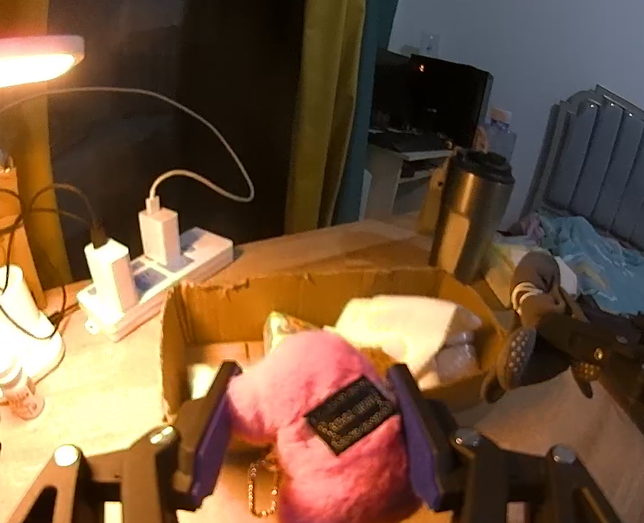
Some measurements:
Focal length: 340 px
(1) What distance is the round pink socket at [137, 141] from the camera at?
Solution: Round pink socket not visible.
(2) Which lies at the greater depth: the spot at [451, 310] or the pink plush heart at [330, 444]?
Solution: The spot at [451, 310].
